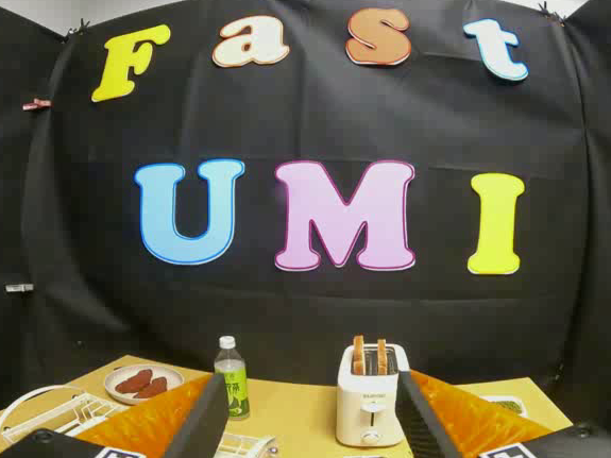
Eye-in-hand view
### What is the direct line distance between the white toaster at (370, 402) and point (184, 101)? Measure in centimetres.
97.5

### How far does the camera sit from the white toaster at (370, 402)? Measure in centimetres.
47.5

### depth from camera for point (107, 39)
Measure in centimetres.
97.2

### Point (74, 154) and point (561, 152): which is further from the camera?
point (74, 154)

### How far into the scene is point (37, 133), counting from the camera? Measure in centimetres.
94.9

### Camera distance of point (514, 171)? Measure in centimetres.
83.0

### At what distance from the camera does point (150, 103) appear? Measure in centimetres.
92.9

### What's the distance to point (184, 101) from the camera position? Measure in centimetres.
91.8

